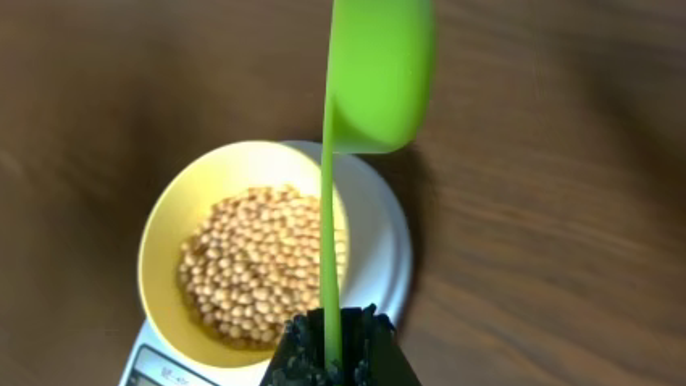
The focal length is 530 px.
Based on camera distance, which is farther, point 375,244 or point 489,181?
point 489,181

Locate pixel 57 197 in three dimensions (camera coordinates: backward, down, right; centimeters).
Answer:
(-43.0, 0.4, -24.1)

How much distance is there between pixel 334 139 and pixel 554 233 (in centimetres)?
22.5

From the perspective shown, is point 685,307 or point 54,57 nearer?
point 685,307

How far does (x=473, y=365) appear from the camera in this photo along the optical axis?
11.75 inches

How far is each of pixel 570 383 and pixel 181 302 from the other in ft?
0.704

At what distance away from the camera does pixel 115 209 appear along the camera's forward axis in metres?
0.407

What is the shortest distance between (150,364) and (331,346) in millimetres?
290

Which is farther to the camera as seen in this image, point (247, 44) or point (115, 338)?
point (247, 44)

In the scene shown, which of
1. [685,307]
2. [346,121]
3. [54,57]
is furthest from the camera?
[54,57]

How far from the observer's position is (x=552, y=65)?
1.118 feet

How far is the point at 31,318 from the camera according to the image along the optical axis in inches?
15.66

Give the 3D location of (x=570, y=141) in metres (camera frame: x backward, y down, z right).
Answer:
(-0.322, -0.032, 0.138)

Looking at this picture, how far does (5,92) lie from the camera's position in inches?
19.43

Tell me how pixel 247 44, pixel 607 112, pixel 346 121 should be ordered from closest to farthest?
pixel 346 121 < pixel 607 112 < pixel 247 44

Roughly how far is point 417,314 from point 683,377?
0.136m

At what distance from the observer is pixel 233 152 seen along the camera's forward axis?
11.45 inches

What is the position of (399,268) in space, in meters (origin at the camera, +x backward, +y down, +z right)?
(-0.301, 0.043, 0.032)

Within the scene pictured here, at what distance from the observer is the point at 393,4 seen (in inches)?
4.83

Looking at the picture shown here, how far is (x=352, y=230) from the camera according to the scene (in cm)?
29.6

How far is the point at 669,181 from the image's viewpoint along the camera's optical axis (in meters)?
0.300

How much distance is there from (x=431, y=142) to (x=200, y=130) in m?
0.181

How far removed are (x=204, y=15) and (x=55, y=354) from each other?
0.297m
